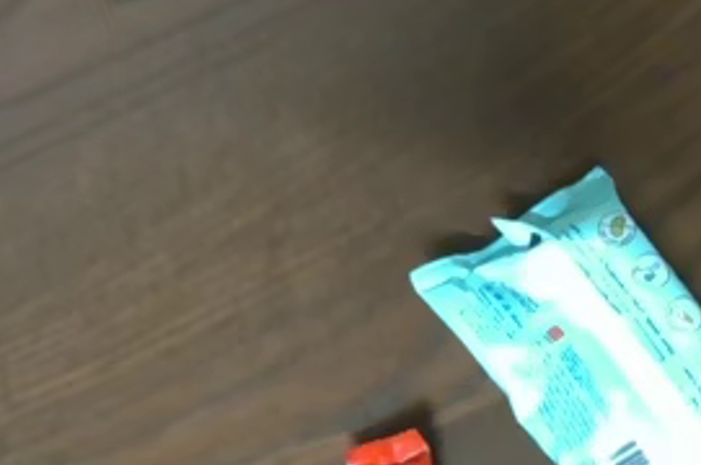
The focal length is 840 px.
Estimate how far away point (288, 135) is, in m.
0.37
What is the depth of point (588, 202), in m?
0.31
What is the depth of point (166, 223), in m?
0.38
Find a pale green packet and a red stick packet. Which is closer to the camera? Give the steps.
Pale green packet: pixel (666, 432), depth ≈ 29.2 cm
Red stick packet: pixel (389, 463), depth ≈ 32.4 cm
Depths: 29.2 < 32.4
Closer to the camera: pale green packet
